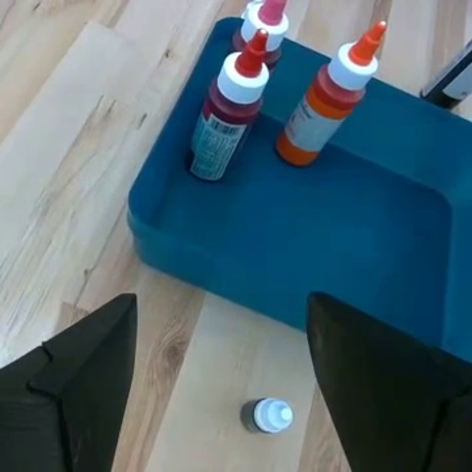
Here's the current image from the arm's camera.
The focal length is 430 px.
| the cap at (269, 416) horizontal offset from tool tip | right: 34 mm |
| gripper advance to level with the cap at (269, 416) | 86 mm |
| vertical aim offset for the cap at (269, 416), gripper frame | down: 112 mm |
